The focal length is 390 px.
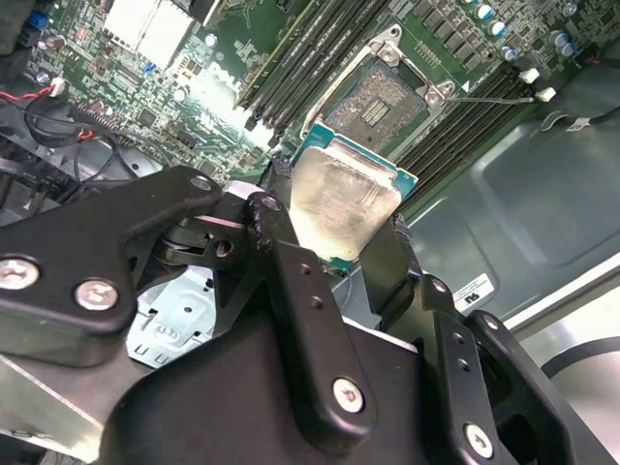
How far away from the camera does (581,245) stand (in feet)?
0.658

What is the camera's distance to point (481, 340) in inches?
4.24

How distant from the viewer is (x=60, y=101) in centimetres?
28.6

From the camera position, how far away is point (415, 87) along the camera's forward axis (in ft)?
0.897

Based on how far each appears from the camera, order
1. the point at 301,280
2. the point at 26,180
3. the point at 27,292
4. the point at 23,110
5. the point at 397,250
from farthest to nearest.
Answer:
the point at 23,110, the point at 26,180, the point at 397,250, the point at 301,280, the point at 27,292

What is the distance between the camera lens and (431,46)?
0.260 metres

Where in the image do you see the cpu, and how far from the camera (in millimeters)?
(344, 194), 143 millimeters

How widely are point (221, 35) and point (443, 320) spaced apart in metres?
0.242

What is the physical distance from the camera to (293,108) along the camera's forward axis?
284 millimetres

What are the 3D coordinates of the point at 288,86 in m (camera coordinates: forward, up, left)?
(0.275, 0.103, 0.014)

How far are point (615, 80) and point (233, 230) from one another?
0.269m

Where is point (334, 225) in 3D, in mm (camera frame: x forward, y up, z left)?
(148, 2, -10)

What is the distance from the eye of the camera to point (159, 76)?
0.899 ft

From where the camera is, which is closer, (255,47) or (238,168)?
(255,47)

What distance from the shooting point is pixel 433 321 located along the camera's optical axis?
98 mm

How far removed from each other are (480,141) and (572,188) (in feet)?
0.280

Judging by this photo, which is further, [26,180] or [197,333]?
[197,333]

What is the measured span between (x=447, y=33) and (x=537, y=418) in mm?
242
